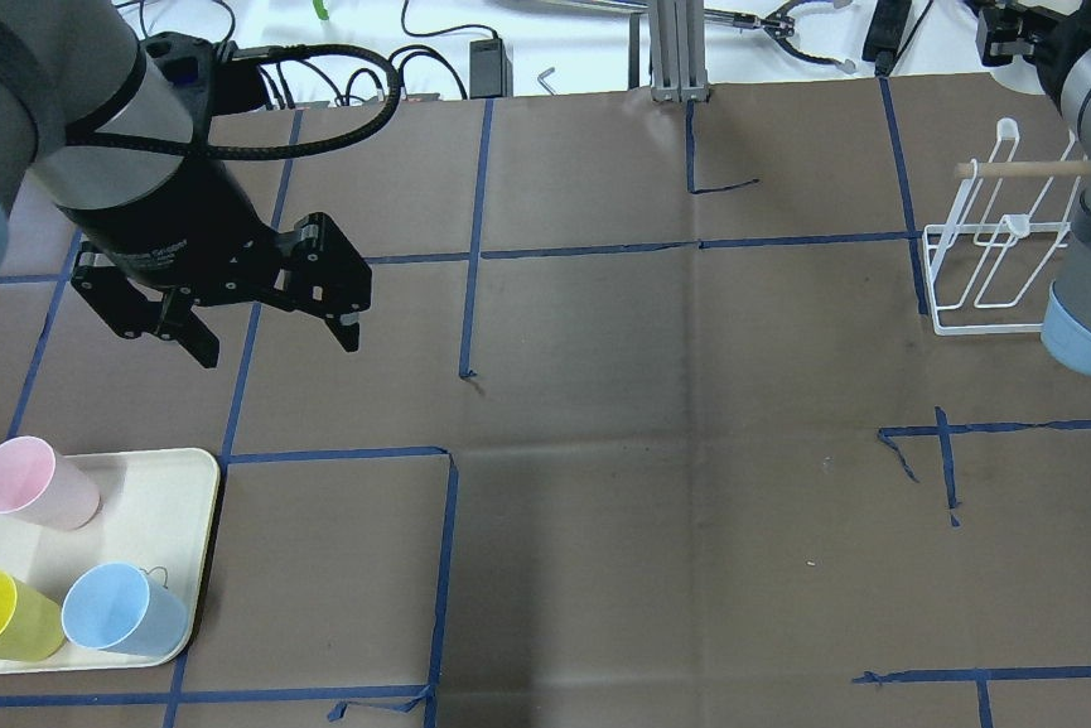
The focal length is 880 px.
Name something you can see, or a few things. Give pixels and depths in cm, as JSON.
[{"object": "black power adapter", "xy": [490, 67], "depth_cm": 121.0}]
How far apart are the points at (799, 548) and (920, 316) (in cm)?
29.1
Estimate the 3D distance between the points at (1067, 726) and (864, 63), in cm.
86.8
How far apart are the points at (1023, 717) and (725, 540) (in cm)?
30.2
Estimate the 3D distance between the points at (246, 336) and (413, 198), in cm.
24.5
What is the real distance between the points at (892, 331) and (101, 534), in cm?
82.6
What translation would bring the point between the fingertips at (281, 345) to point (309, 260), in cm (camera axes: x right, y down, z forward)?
5.5, -3.5, -8.8
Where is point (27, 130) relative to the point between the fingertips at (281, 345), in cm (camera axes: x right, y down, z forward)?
2.5, -4.4, -25.8
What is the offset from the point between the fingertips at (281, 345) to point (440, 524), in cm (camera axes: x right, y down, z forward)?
2.5, 14.0, 29.2
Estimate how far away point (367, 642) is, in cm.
81.8
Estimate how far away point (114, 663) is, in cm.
82.1
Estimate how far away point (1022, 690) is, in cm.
77.0
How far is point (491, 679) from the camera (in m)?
0.80
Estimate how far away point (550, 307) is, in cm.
96.0
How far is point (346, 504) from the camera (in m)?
0.88
